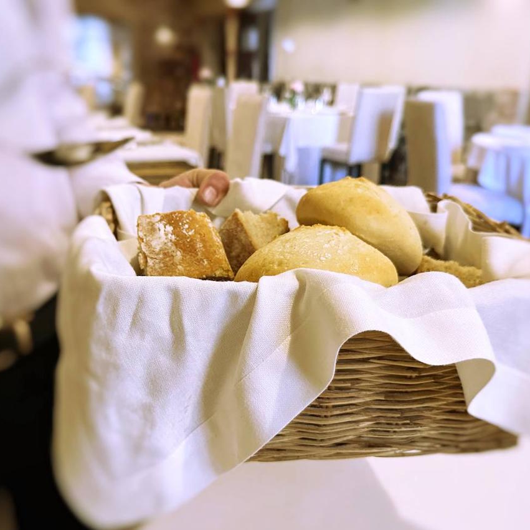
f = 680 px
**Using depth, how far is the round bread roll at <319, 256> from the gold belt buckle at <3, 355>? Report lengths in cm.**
The real-world distance between the round bread roll at <319, 256> and the gold belt buckle at <3, 355> is approximately 32.1 cm.

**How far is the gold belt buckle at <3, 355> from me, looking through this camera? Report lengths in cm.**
Relative to the camera, the gold belt buckle at <3, 355> sits at a depth of 61.4 cm.

